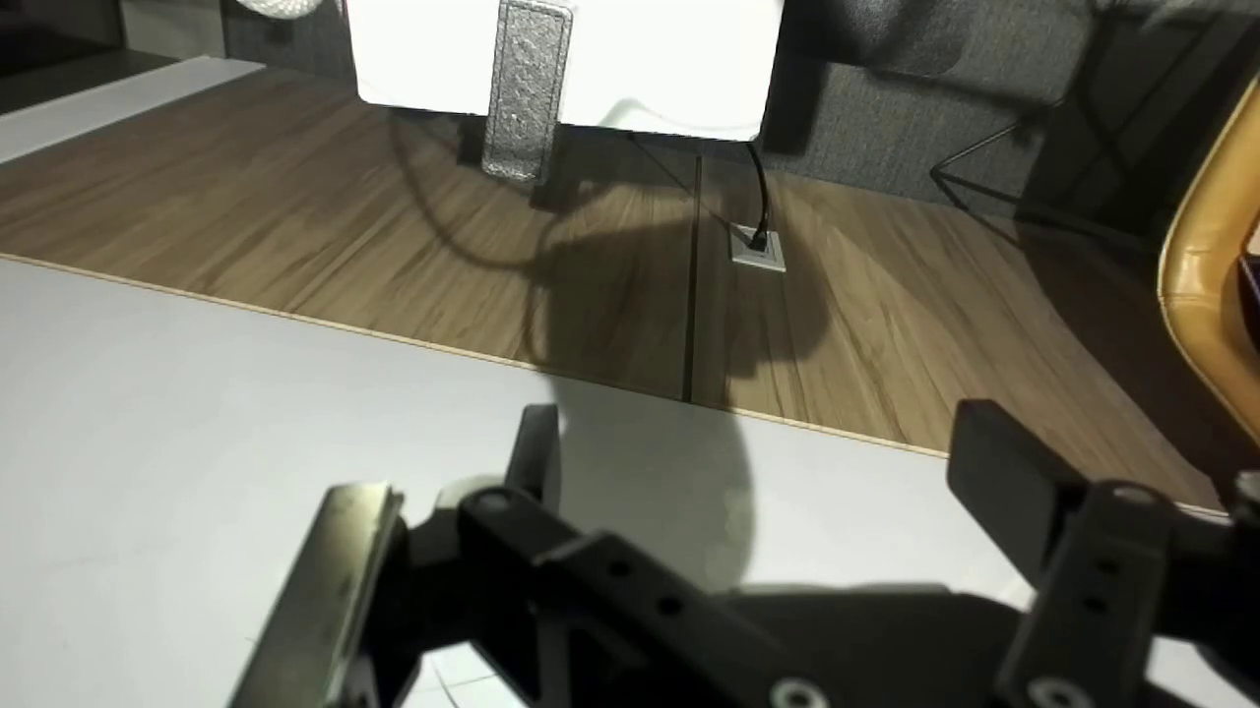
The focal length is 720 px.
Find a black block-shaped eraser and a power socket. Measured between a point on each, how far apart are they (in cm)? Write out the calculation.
Black block-shaped eraser: at (530, 92), depth ≈ 52.3 cm
Power socket: at (758, 248), depth ≈ 108.9 cm
Difference in the image plane ≈ 26.8 cm
Depth difference = 108.9 - 52.3 = 56.6 cm
Straight-line distance = sqrt(difference in the image plane^2 + depth difference^2) = sqrt(26.8^2 + 56.6^2) = 62.6 cm
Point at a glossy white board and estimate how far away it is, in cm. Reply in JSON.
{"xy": [197, 392], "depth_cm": 64.8}
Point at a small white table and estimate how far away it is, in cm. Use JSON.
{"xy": [670, 58], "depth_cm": 49.8}
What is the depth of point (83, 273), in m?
0.78
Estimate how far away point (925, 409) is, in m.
0.79
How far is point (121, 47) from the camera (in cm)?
149.8
